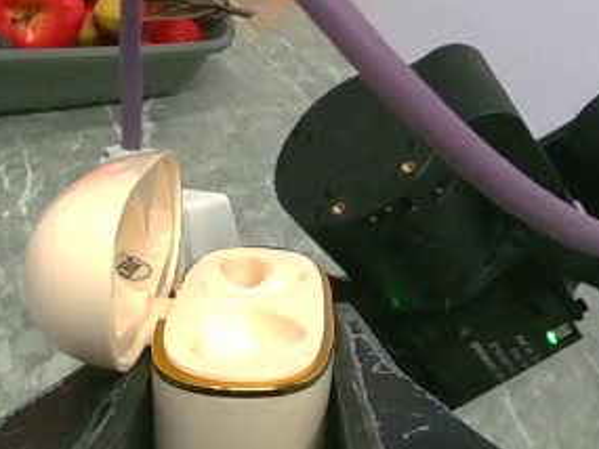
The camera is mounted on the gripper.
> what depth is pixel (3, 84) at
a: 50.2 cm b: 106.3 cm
a
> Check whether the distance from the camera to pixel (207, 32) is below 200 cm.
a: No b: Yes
b
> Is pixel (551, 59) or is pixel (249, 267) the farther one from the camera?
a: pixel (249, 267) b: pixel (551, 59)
b
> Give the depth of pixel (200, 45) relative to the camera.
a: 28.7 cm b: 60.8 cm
b
